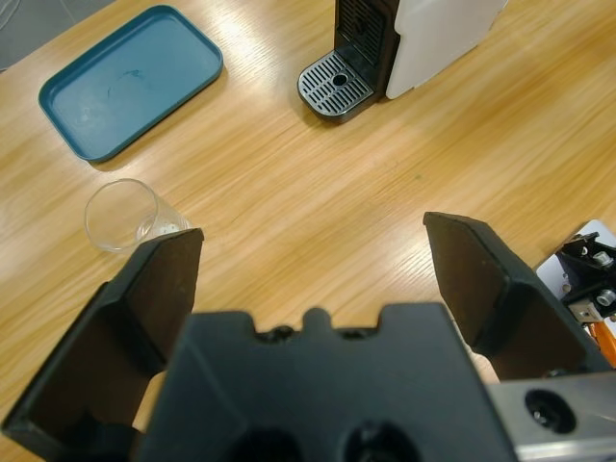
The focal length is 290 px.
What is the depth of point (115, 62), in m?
0.409
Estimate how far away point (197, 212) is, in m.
0.359
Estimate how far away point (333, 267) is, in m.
0.340
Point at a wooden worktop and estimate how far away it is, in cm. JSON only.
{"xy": [318, 202], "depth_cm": 35.8}
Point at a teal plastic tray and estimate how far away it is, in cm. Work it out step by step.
Location: (131, 79)
Edges: (59, 134), (198, 30)
Size in the image = sqrt((198 - 59)^2 + (134 - 30)^2) = 174 px
Actual size: about 24.2 cm
Distance from the camera = focal length * actual size / size in the image = 290 * 24.2 / 174 = 40.3 cm
